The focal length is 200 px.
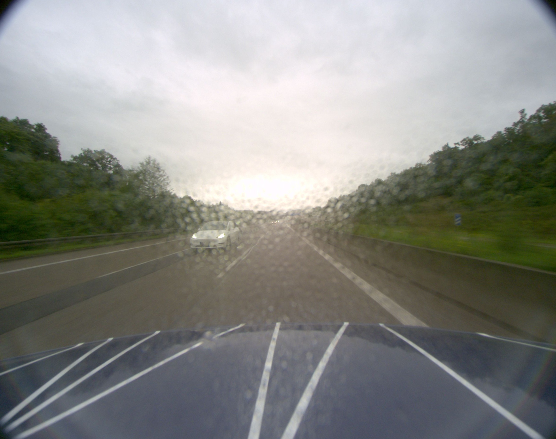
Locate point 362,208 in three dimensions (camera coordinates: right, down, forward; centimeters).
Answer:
(3230, -407, 7725)

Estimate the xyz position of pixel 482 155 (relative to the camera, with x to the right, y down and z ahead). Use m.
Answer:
(44.44, -13.90, 43.72)

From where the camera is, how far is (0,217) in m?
11.8

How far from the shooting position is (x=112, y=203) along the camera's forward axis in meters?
20.0

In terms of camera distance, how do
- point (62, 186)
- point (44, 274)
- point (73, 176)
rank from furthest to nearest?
point (73, 176), point (62, 186), point (44, 274)

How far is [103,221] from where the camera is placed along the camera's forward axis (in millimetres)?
17946

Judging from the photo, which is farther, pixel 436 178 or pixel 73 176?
pixel 436 178

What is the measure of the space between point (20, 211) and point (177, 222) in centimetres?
1934

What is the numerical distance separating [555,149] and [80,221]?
2394 inches

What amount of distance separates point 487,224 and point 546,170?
15.4 metres

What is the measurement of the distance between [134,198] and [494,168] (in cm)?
5869

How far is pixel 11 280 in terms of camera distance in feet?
20.9

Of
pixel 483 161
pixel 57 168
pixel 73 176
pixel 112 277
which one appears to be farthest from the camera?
pixel 483 161

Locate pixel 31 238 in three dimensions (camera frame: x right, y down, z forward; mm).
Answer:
(-16210, 1288, 13280)

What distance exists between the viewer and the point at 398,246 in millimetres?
5914

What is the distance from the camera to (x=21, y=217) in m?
12.8

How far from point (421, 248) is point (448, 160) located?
6063 cm

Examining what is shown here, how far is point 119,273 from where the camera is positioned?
22.3 feet

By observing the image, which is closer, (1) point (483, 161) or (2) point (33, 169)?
(2) point (33, 169)

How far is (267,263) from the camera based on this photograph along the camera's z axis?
25.7ft

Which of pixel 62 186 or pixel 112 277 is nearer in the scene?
pixel 112 277

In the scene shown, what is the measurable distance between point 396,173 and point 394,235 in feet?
271

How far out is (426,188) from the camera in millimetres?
46031
